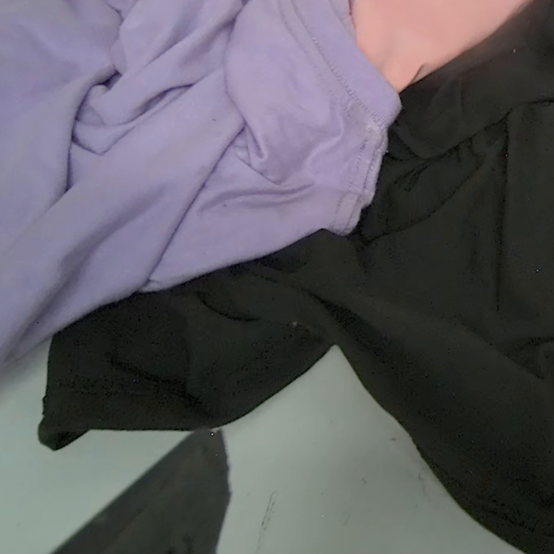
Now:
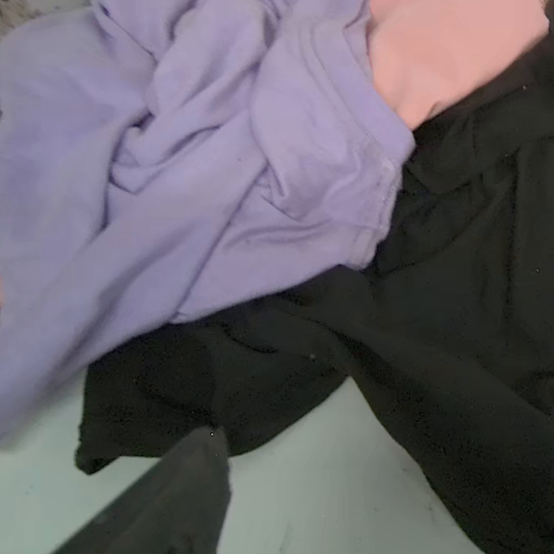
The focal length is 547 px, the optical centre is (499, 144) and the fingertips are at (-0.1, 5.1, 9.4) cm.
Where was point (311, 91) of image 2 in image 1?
[290, 50]
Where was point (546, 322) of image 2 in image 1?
[539, 288]
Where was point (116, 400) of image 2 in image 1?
[82, 371]
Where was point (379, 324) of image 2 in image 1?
[365, 291]
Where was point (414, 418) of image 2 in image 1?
[403, 386]
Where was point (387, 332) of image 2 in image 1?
[374, 298]
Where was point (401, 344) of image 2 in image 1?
[389, 310]
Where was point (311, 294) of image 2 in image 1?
[292, 260]
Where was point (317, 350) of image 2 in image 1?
[300, 318]
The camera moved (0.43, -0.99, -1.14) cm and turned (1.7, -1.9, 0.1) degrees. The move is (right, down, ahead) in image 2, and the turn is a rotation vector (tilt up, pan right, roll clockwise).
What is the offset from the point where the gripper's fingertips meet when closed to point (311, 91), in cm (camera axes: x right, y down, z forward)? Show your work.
In image 1: (290, 50)
Lens distortion: small, but non-square pixels can throw off triangulation
Depth ≈ 28.7 cm
Right of the camera ≈ -9.9 cm
Down from the camera ≈ -2.6 cm
Offset = (right, down, depth) - fingertips = (-9.9, -2.6, 28.7) - (-0.1, 5.1, 9.4) = (-9.8, -7.7, 19.3) cm
Is that point where the fingertips would close? no
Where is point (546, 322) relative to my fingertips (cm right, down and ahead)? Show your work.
In image 1: (539, 288)
Lens distortion: small, but non-square pixels can throw off triangulation
Depth ≈ 25.6 cm
Right of the camera ≈ 2.2 cm
Down from the camera ≈ 7.8 cm
Offset = (right, down, depth) - fingertips = (2.2, 7.8, 25.6) - (-0.1, 5.1, 9.4) = (2.3, 2.7, 16.2) cm
Is that point where the fingertips would close? no
